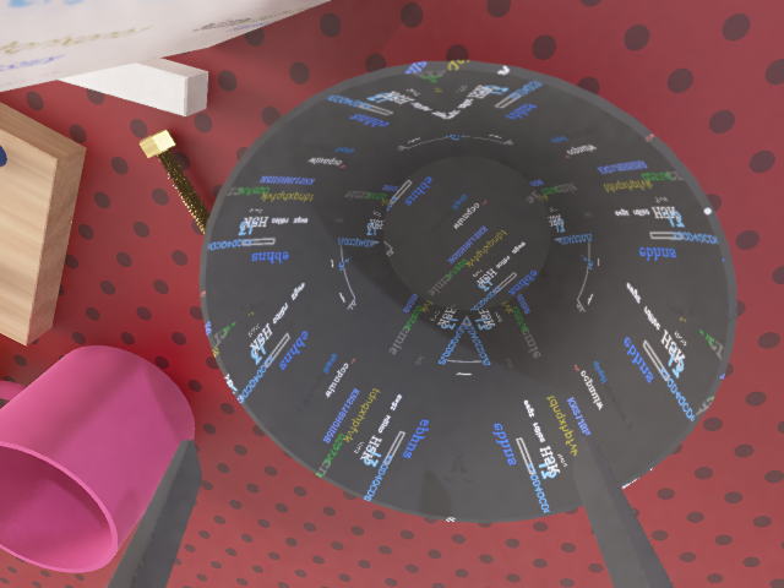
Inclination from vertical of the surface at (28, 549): 0 deg
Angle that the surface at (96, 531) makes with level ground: 90 deg
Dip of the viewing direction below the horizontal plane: 59 deg
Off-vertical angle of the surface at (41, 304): 0 deg
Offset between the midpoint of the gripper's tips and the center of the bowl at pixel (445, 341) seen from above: 0.6 inches
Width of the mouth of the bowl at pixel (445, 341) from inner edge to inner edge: 6.1 inches
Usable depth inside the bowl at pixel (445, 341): 3.1 inches
